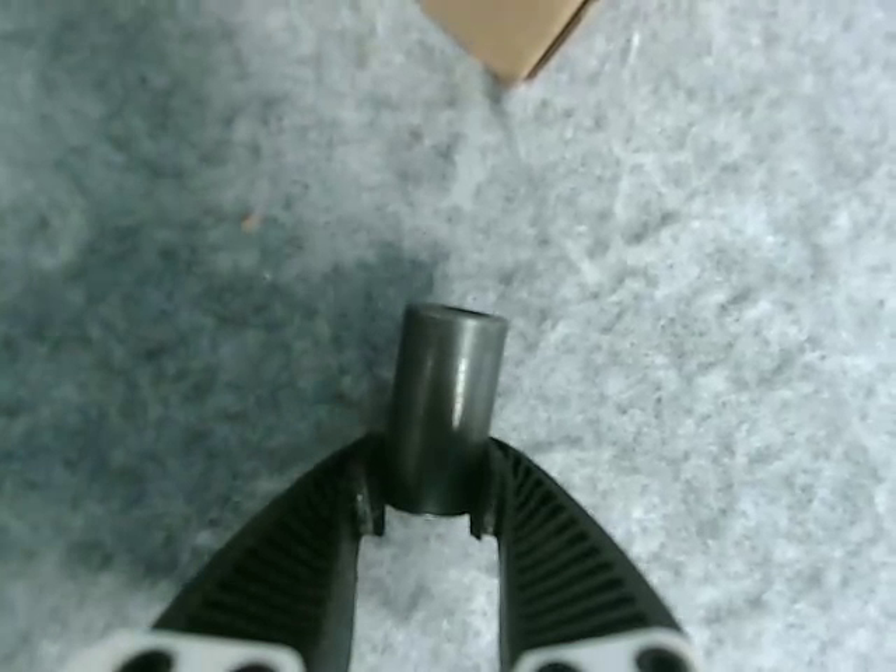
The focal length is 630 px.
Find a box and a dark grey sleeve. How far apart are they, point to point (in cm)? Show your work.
Box: at (510, 32), depth ≈ 13.1 cm
Dark grey sleeve: at (444, 405), depth ≈ 11.1 cm
Difference in the image plane ≈ 7.6 cm
Depth difference = 13.1 - 11.1 = 2.0 cm
Total distance = sqrt(difference in the image plane^2 + depth difference^2) = sqrt(7.6^2 + 2.0^2) = 7.9 cm
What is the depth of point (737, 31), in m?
0.173
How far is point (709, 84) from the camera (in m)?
0.168
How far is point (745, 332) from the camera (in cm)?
16.1
